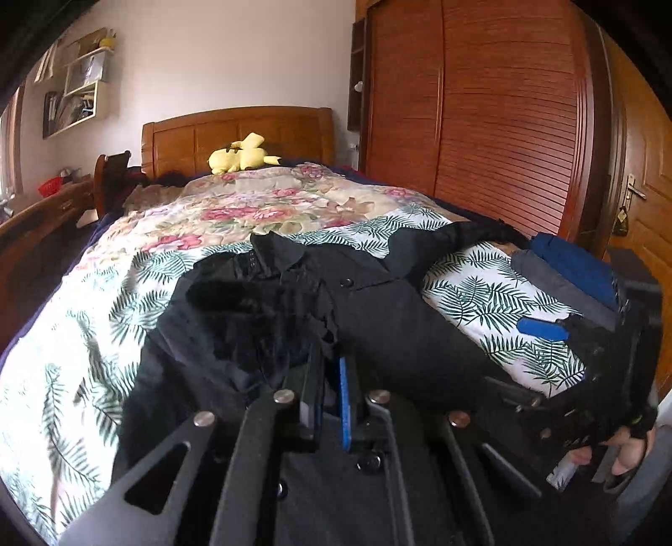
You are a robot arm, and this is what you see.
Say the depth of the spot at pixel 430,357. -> 315 millimetres
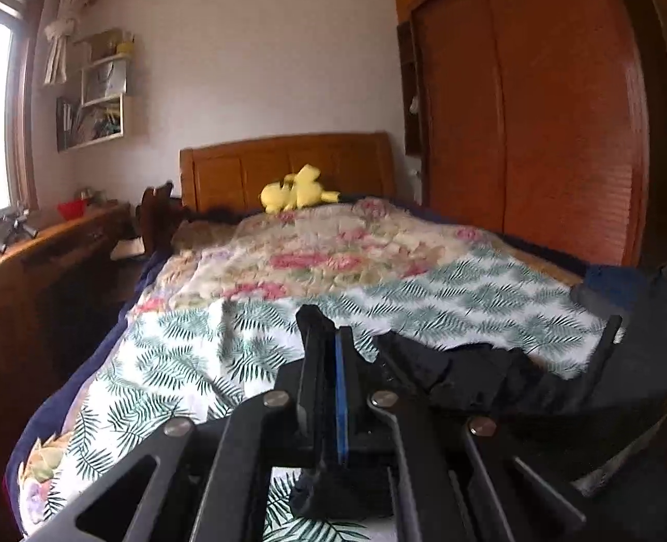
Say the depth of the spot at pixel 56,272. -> 1002 millimetres
